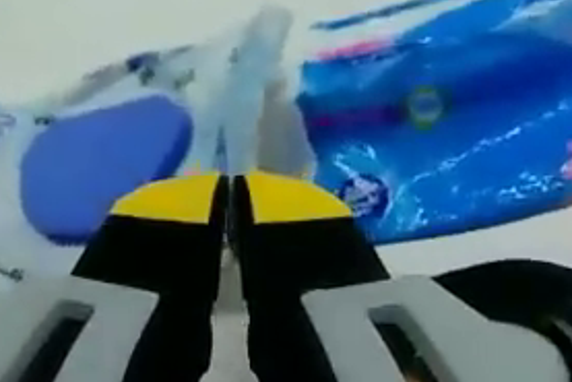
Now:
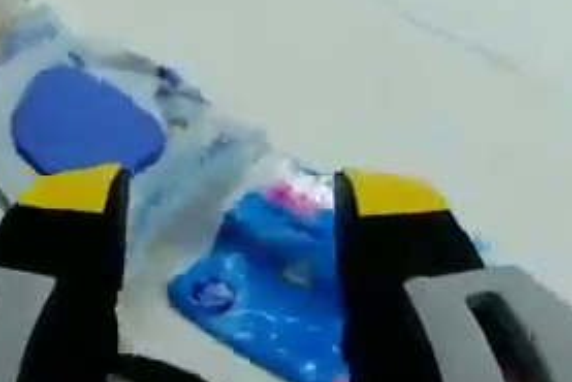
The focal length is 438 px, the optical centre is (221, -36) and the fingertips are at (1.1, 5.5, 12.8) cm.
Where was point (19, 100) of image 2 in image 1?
[20, 193]
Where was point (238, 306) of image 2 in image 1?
[393, 190]
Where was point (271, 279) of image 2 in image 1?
[403, 136]
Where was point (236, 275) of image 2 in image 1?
[363, 159]
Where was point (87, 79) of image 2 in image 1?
[69, 123]
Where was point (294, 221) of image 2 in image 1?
[371, 58]
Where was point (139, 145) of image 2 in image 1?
[164, 132]
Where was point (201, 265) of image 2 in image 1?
[322, 179]
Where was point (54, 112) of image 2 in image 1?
[61, 175]
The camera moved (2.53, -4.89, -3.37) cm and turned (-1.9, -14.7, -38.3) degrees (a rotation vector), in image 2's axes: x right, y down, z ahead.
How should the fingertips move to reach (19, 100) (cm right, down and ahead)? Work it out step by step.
In image 1: (20, 193)
Lens distortion: too large to triangulate
Depth by eye: about 25.9 cm
Right of the camera: about -13.4 cm
Down from the camera: about 9.0 cm
Offset = (right, down, depth) - fingertips = (-13.4, 9.0, 25.9) - (1.1, 5.5, 12.8) = (-14.5, 3.5, 13.1) cm
Between the fingers? no
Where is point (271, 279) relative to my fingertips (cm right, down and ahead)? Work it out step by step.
In image 1: (403, 136)
Lens distortion: noticeable, but triangulation still works here
With the camera's turn undone = (403, 136) rotated by (1.9, 14.7, 38.3) degrees = (374, 258)
Parallax in x = 374 - 271 = 103 px
Pixels from centre = 374 - 221 = 153 px
Depth = (focal length * move right - pixels from centre * move ahead) / parallax = (438 * 2.53 - 153 * (-3.37)) / 103 = (1108.14 - (-515.61)) / 103 = 1623.75 / 103 = 15.8 cm
Right of the camera: about 2.2 cm
Down from the camera: about 14.1 cm
Offset = (right, down, depth) - fingertips = (2.2, 14.1, 15.8) - (1.1, 5.5, 12.8) = (1.1, 8.6, 3.0) cm
Between the fingers? no
